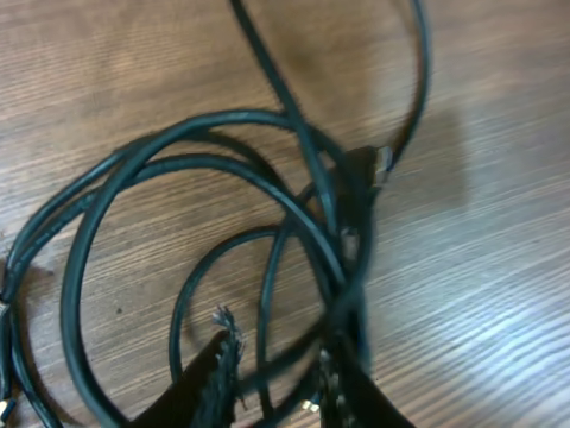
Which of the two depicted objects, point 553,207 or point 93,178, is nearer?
point 93,178

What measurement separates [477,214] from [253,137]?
0.16 m

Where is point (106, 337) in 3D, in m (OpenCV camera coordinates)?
(-0.089, 0.061, 0.191)

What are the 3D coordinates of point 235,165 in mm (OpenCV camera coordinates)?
(-25, -24, 193)

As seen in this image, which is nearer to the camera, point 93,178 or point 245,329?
point 93,178

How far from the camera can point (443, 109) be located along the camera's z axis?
24.2cm

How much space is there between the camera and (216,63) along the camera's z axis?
20.1 cm

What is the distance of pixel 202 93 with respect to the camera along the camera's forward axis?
199 millimetres

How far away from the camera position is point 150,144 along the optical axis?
0.18 meters

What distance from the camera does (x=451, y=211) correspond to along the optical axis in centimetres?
24.7

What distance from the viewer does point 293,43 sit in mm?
212

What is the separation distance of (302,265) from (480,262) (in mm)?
125

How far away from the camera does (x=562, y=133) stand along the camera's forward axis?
10.66 inches

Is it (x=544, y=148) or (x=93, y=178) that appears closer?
(x=93, y=178)

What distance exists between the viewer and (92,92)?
18.4 cm

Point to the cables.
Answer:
[139,155]

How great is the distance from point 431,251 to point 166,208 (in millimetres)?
162

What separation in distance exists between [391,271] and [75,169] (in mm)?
183
